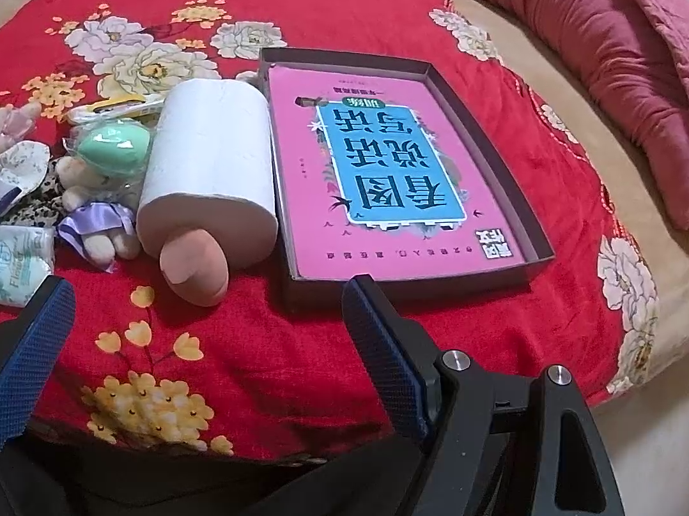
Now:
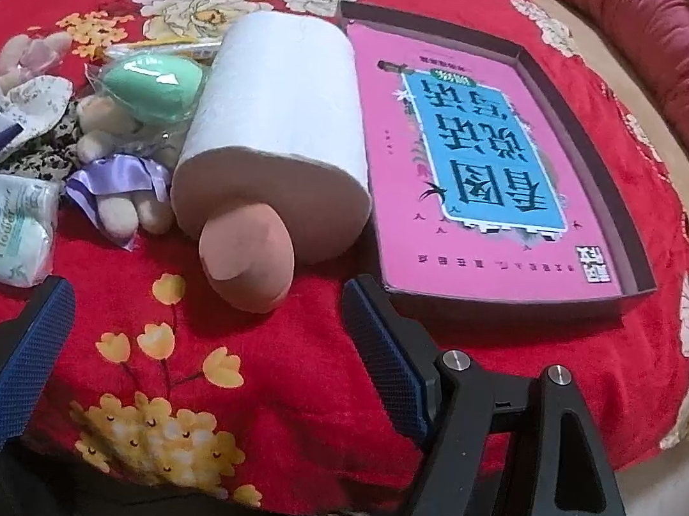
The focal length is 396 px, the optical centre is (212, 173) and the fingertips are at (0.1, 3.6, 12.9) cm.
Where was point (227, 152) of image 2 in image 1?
[172, 197]
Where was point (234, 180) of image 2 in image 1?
[179, 216]
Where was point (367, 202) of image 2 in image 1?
[274, 222]
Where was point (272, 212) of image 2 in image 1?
[208, 235]
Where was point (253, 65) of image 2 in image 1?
[187, 129]
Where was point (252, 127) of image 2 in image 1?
[188, 178]
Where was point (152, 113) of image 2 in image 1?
[115, 170]
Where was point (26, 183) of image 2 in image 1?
[28, 230]
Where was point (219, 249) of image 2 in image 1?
[174, 263]
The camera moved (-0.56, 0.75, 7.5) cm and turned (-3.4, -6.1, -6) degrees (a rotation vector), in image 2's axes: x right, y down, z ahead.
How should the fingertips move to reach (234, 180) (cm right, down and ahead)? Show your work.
Match in image 1: (179, 216)
Lens distortion: small
Without the rotation = (179, 216) rotated by (3.4, 6.1, 6) degrees = (218, 191)
Shift in x = 218 − 234 = -16 px
Pixels from centre = 218 − 212 = 6 px
Depth = (focal length × move right − pixels from centre × move ahead) ÷ shift = (396 × (-0.56) − 6 × 7.5) ÷ (-16) = (-221.76 − 45) ÷ (-16) = -266.76 ÷ (-16) = 16.7 cm
Right of the camera = (x − centre x) × depth ÷ focal length = (234 − 212) × 16.7 ÷ 396 = 0.9 cm
Down from the camera = (y − centre y) × depth ÷ focal length = (180 − 173) × 16.7 ÷ 396 = 0.3 cm
From the fingertips = (right, down, depth) − fingertips = (0.9, 0.3, 16.7) − (0.1, 3.6, 12.9) = (0.8, -3.3, 3.8) cm
Between the fingers? no
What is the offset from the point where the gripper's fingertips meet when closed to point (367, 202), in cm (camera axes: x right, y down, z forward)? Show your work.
Match in image 1: (274, 222)
Lens distortion: too large to triangulate
Depth by eye ≈ 15.7 cm
Right of the camera ≈ 6.5 cm
Down from the camera ≈ 1.2 cm
From the fingertips = (right, down, depth) − fingertips = (6.5, 1.2, 15.7) − (0.1, 3.6, 12.9) = (6.4, -2.4, 2.8) cm
Between the fingers? no
